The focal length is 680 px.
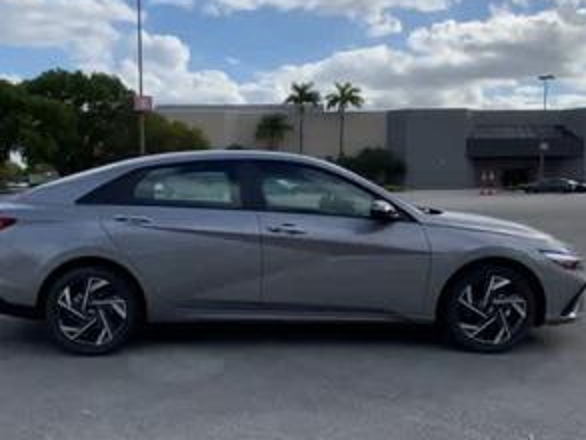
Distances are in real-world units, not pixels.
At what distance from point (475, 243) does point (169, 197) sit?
7.76 ft

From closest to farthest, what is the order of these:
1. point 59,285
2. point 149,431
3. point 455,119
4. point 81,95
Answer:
point 149,431
point 59,285
point 81,95
point 455,119

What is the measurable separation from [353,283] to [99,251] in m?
1.95

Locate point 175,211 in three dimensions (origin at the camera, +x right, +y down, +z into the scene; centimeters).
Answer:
(-92, -7, 518)

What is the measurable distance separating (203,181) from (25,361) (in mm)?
1935

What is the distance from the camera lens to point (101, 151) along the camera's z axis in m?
61.5

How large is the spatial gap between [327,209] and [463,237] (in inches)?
41.3

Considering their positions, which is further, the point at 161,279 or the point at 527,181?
the point at 527,181

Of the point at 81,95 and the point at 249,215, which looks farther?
the point at 81,95

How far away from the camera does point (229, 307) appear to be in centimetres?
525

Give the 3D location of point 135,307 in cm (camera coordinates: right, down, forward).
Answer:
(-123, 68, 516)

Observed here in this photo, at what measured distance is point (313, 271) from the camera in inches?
205

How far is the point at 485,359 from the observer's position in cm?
524

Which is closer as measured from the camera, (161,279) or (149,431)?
(149,431)

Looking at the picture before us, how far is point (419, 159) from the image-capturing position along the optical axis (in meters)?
80.1

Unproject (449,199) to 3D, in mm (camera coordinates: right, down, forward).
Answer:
(9898, -1323, 45036)

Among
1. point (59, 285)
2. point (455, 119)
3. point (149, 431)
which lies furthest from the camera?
point (455, 119)

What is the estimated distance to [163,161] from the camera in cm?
540

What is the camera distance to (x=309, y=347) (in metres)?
5.40

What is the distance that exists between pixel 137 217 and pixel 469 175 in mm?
78680

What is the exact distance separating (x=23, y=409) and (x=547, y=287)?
3.91m

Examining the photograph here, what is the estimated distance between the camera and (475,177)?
8131cm

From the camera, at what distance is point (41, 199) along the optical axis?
17.1 ft
